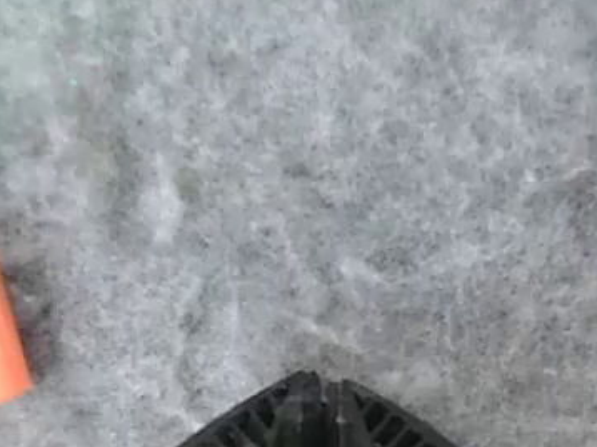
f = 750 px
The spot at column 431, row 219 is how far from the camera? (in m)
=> Maybe 0.125 m.
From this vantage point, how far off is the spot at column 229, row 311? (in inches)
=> Close to 5.0 in.
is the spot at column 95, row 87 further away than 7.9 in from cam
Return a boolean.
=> false
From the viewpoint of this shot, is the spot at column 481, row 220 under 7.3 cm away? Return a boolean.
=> false
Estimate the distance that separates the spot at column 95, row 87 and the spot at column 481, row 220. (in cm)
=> I'd say 6.7 cm.
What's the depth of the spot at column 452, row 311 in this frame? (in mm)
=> Close to 124 mm.
